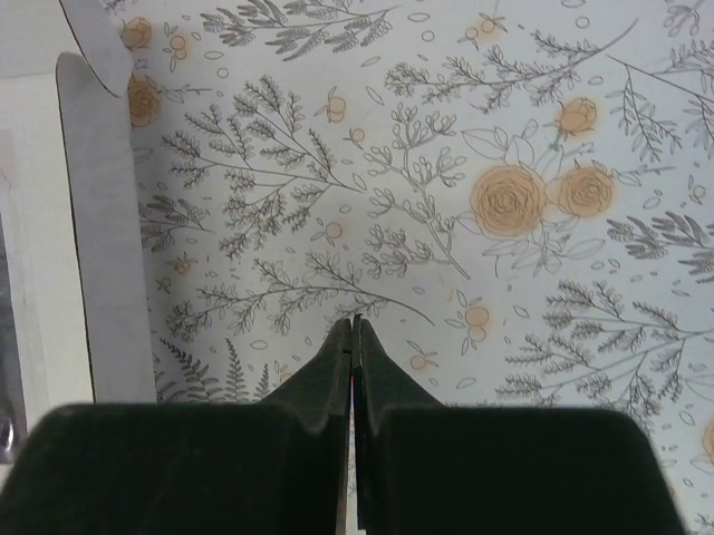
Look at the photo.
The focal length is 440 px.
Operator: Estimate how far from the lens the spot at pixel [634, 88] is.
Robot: The camera is 225 millimeters from the spot at pixel [634, 88].
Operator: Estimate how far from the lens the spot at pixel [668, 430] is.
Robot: The camera is 239 millimeters from the spot at pixel [668, 430].
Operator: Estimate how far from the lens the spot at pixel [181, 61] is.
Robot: The camera is 251 millimeters from the spot at pixel [181, 61].
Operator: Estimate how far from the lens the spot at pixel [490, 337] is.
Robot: The camera is 246 millimeters from the spot at pixel [490, 337].
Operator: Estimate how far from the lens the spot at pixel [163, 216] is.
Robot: The camera is 262 millimeters from the spot at pixel [163, 216].
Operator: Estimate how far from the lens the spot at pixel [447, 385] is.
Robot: The camera is 251 millimeters from the spot at pixel [447, 385].
